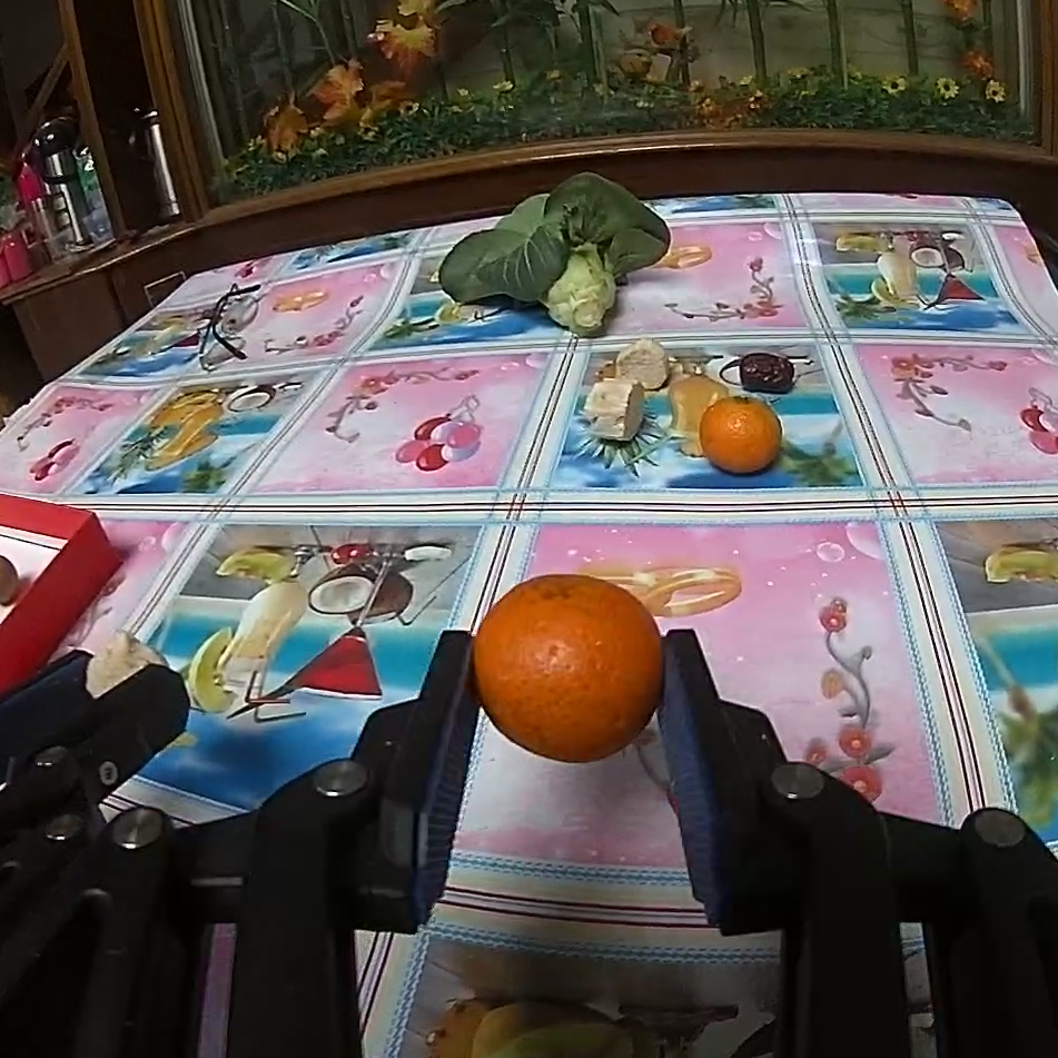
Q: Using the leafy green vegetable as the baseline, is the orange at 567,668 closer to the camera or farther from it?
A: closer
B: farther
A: A
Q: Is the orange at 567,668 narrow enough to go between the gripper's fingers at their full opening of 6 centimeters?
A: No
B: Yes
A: B
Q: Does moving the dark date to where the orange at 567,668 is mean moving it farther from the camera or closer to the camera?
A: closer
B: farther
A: A
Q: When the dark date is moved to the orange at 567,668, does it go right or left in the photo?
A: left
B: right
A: A
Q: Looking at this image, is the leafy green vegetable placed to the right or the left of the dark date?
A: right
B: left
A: B
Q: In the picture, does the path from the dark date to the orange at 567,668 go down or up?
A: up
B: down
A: B
